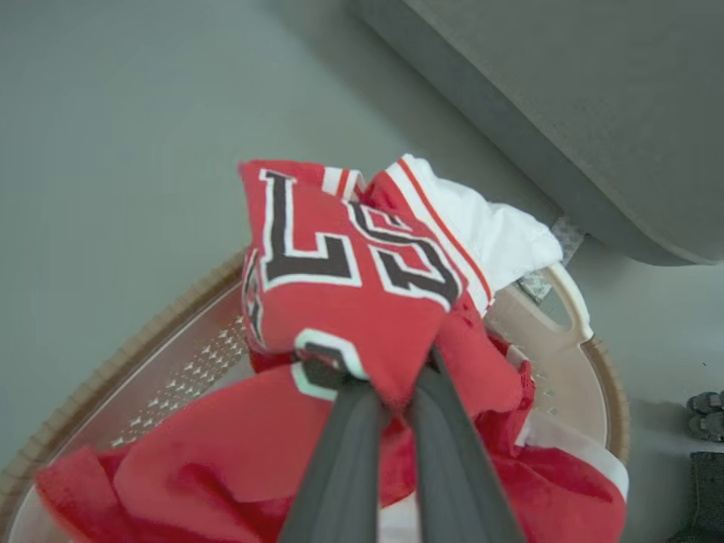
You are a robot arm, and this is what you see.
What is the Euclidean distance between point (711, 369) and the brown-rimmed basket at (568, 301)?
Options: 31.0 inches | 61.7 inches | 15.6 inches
15.6 inches
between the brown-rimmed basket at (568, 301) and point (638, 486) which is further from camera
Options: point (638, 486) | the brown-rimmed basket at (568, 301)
point (638, 486)
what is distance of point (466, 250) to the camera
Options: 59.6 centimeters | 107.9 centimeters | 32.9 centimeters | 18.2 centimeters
18.2 centimeters
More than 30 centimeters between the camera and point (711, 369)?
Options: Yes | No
Yes
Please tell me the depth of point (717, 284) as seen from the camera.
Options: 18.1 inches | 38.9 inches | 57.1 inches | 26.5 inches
18.1 inches
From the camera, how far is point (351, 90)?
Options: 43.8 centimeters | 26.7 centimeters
43.8 centimeters
